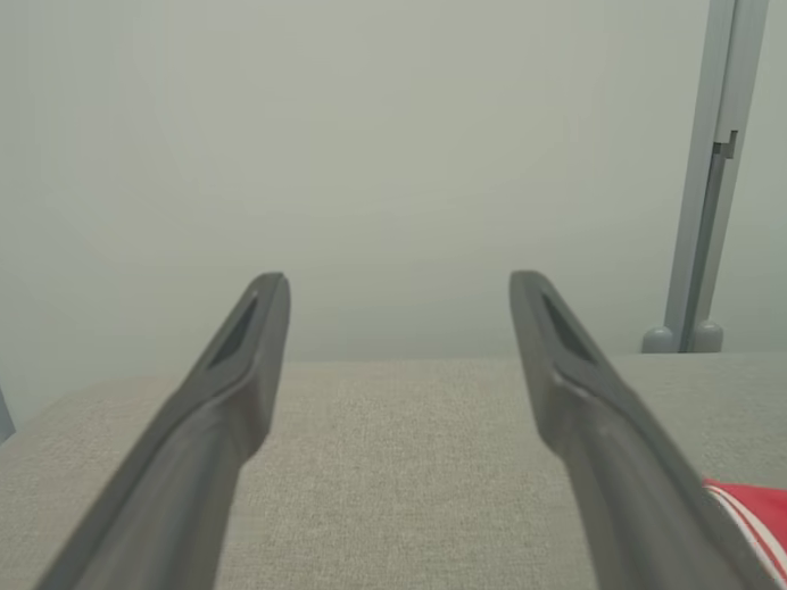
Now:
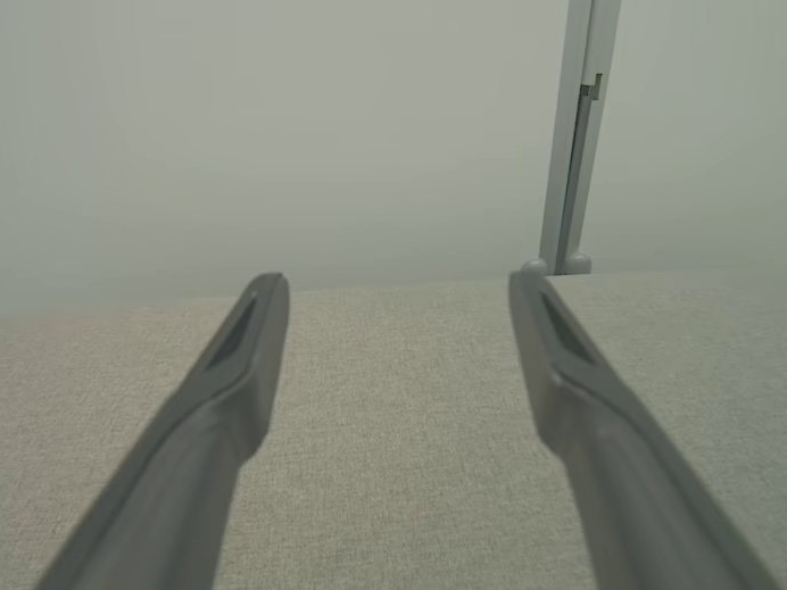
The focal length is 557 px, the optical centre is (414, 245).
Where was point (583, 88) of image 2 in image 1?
[717, 145]
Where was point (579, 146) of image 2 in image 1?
[711, 210]
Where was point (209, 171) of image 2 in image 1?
[325, 232]
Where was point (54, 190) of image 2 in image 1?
[177, 247]
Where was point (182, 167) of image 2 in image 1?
[299, 228]
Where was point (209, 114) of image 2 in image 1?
[329, 176]
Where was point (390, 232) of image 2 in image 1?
[503, 298]
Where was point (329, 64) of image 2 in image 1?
[449, 127]
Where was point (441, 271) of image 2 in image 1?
hidden
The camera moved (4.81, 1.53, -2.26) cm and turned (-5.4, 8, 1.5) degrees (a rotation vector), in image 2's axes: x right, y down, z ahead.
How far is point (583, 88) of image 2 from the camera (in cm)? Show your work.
In image 1: (717, 145)
Lens distortion: small
Corrected for the turn = (717, 145) rotated by (5.4, -8, -1.5) degrees = (625, 91)
Shift in x = 625 - 583 = 42 px
Pixels from centre = 625 - 414 = 211 px
Depth = (focal length * move right - pixels from centre * move ahead) / shift = (557 * 4.81 - 211 * (-2.26)) / 42 = (2679.17 - (-476.86)) / 42 = 3156.03 / 42 = 75.1 cm
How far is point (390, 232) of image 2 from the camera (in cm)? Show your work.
In image 1: (503, 298)
Lens distortion: small
Corrected for the turn = (503, 298) rotated by (5.4, -8, -1.5) degrees = (425, 244)
Shift in x = 425 - 390 = 35 px
Pixels from centre = 425 - 414 = 11 px
Depth = (focal length * move right - pixels from centre * move ahead) / shift = (557 * 4.81 - 11 * (-2.26)) / 35 = (2679.17 - (-24.86)) / 35 = 2704.03 / 35 = 77.3 cm
